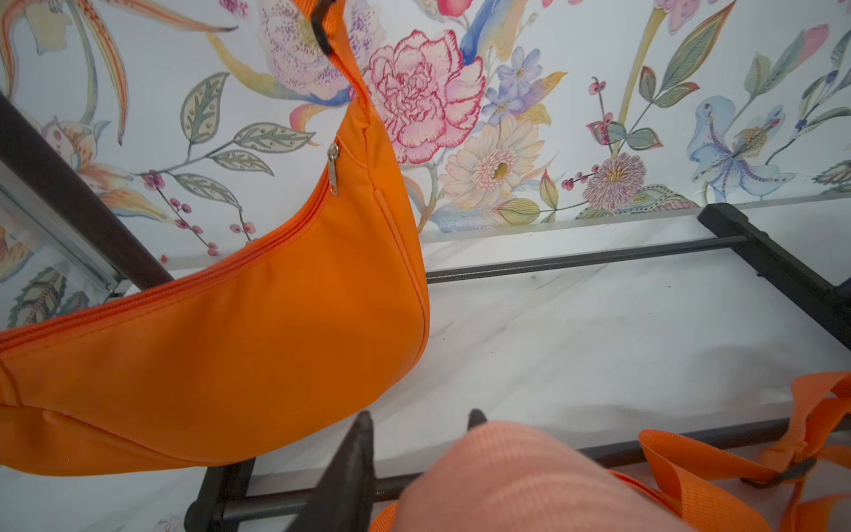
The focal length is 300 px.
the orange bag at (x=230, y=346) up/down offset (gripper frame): Down by 5 centimeters.
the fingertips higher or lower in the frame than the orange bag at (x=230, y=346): Lower.
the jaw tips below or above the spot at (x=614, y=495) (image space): Above.
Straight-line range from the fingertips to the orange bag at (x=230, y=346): 16 centimeters.
